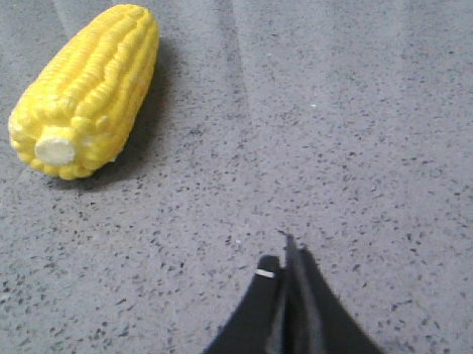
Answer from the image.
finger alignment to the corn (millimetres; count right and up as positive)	(-92, 11)
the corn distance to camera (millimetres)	214
